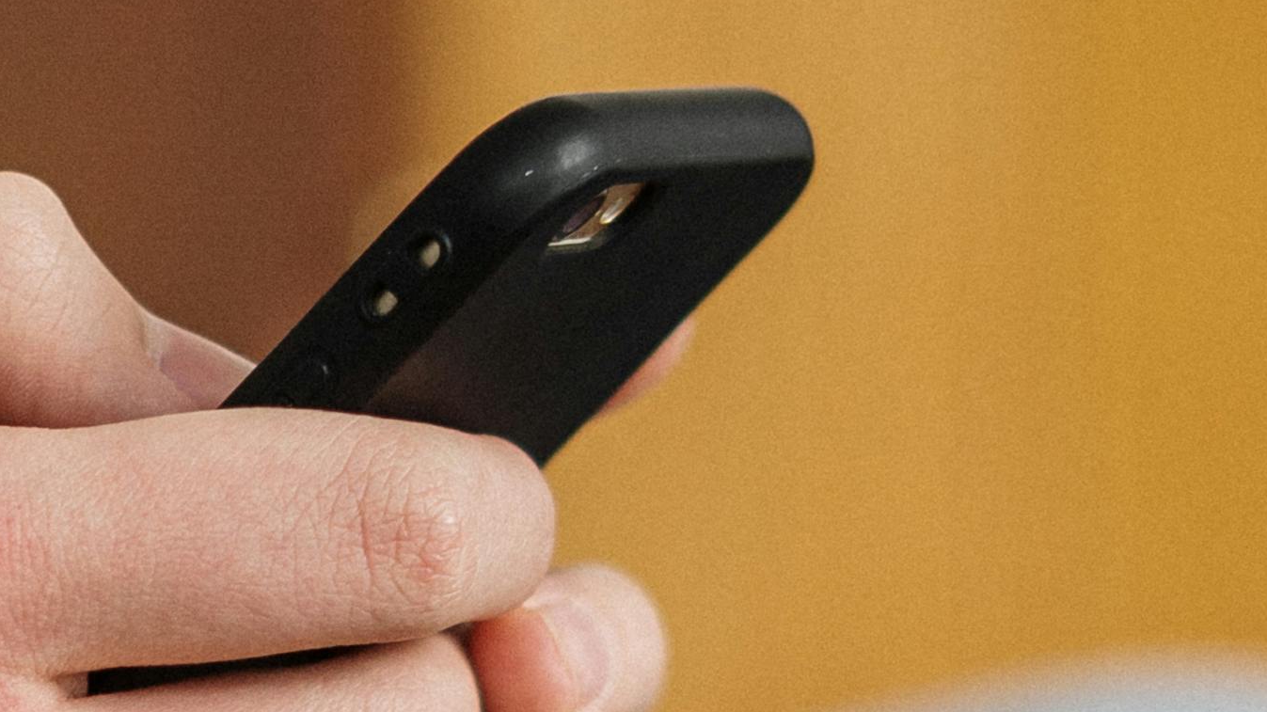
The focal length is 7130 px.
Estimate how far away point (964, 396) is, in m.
2.216
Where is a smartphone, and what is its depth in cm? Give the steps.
Pixel: (534, 274)
Endpoints: (94, 675), (783, 97)
Size in pixels = √((783 - 94)² + (675 - 97)²) = 899 px
Real size ≈ 10.0 cm
Distance from the camera = focal length × real size / size in pixels = 7130 × 10.0 / 899 = 79.3 cm
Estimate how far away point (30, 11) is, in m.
1.966
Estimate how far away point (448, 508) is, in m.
0.797
